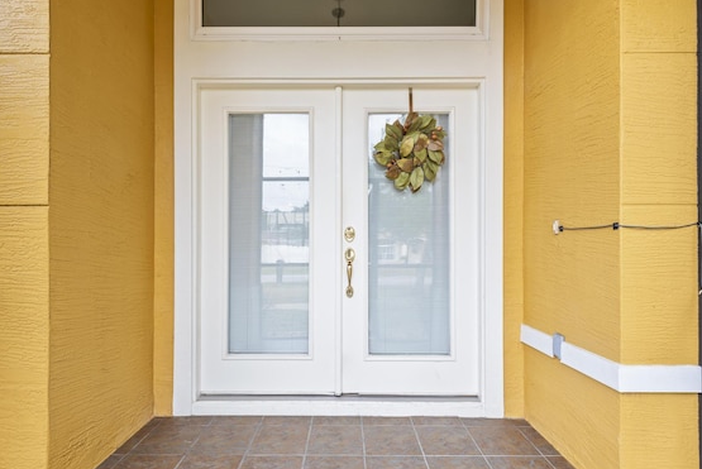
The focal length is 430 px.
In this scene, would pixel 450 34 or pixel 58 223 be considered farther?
pixel 450 34

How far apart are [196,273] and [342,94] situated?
125 cm

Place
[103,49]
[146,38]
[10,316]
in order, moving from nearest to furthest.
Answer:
[10,316]
[103,49]
[146,38]

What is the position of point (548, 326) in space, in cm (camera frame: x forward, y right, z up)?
(200, 91, -43)

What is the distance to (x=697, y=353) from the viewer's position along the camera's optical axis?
149 cm

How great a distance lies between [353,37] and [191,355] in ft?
6.19

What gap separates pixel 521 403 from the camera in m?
2.25

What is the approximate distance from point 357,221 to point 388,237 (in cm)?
19

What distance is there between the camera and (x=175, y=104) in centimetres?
227

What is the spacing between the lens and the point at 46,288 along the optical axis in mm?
1472

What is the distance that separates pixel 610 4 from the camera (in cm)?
159

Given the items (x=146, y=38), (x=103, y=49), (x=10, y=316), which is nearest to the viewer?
(x=10, y=316)

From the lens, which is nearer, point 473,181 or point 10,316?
point 10,316

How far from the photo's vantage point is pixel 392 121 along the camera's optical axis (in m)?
2.37

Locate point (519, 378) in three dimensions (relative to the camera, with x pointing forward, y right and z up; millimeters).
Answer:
(2248, 878, -754)

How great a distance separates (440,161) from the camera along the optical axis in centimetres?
232

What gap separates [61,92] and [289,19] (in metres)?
1.24

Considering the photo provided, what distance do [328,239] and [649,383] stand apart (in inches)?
59.6

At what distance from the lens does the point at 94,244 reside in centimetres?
175

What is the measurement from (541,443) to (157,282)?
205 centimetres

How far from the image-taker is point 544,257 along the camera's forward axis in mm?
2044

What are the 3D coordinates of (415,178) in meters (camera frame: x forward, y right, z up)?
(2.32, 0.34, 0.30)

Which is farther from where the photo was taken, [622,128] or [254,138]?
[254,138]
